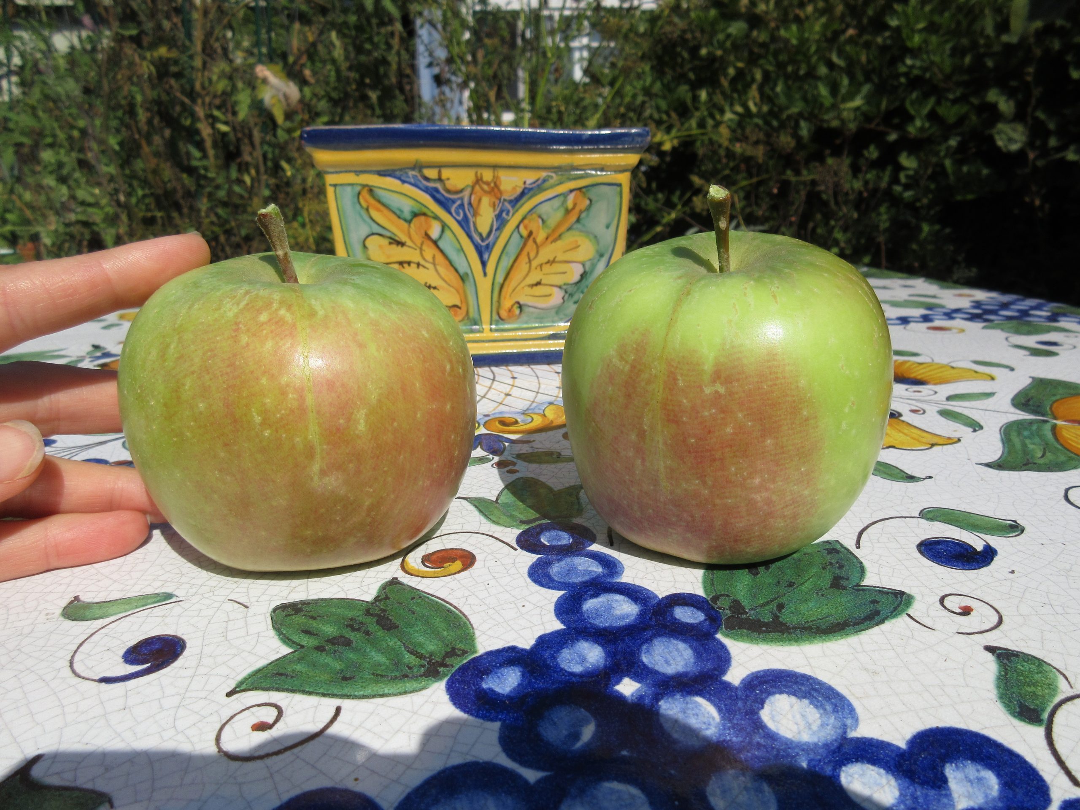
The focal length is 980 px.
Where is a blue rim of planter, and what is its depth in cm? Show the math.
Position in the image: (475, 137)
Opposite edges: (300, 134), (647, 141)
Apparent size = sqrt((647 - 300)**2 + (141 - 134)**2) = 347 px
Physical size ~ 13.5 cm
Depth = focal length * physical size / apparent size = 980 * 13.5 / 347 = 38.1 cm
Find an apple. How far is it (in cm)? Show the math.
Position in the image: (728, 393)
Opposite edges: (660, 549), (793, 241)
Apparent size = sqrt((793 - 660)**2 + (549 - 241)**2) = 335 px
Physical size ~ 8.4 cm
Depth = focal length * physical size / apparent size = 980 * 8.4 / 335 = 24.6 cm
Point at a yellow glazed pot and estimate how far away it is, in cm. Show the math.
Position in the image: (484, 218)
Opposite edges: (315, 163), (620, 254)
Apparent size = sqrt((620 - 315)**2 + (254 - 163)**2) = 318 px
Physical size ~ 13.0 cm
Depth = focal length * physical size / apparent size = 980 * 13.0 / 318 = 40.1 cm
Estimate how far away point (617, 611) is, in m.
0.24
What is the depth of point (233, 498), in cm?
23.9
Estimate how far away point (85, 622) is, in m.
0.24
